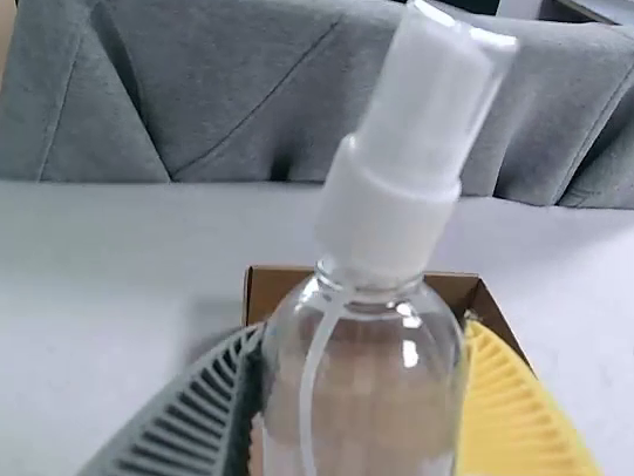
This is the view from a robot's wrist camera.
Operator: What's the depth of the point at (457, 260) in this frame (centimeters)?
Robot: 41.1 centimeters.
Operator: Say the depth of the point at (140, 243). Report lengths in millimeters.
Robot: 403 millimeters.
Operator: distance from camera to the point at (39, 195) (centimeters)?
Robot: 44.2 centimeters.
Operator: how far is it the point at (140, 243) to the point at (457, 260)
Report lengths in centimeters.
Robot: 24.3 centimeters.
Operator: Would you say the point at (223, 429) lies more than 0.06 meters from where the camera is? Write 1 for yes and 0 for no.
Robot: 1
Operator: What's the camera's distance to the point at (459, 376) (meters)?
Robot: 0.098 meters.
